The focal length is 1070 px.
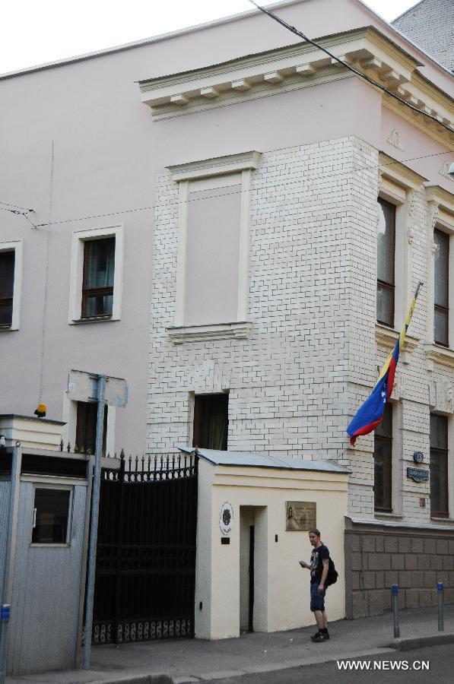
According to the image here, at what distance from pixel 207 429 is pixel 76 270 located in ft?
15.9

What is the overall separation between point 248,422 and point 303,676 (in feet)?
27.8

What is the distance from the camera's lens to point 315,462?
64.1 ft

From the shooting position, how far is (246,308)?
21.5 metres

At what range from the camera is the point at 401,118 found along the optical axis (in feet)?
74.9

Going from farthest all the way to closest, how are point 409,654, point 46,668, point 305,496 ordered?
1. point 305,496
2. point 409,654
3. point 46,668

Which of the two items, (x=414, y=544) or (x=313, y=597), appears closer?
(x=313, y=597)

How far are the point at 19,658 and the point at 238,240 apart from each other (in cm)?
1148

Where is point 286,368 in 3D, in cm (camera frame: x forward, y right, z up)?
(2094, 116, -51)

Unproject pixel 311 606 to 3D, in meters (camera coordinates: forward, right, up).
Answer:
(16.22, 1.27, -4.00)

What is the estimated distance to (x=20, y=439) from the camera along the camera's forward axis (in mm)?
17562

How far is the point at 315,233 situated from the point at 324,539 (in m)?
5.95

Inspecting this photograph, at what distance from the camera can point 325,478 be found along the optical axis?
19219 mm

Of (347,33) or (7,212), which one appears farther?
(7,212)

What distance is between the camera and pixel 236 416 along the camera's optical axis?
21328 millimetres

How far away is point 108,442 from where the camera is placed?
22578 millimetres

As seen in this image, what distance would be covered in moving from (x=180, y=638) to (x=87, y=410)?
8.02 m

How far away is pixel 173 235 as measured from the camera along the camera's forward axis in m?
22.6

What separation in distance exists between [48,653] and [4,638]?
2.27m

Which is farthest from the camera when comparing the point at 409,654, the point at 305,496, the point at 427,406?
the point at 427,406

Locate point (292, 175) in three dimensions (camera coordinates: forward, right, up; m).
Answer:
(21.45, 1.31, 3.33)

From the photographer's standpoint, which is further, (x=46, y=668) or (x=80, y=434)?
(x=80, y=434)

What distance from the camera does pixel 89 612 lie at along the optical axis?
13.0m
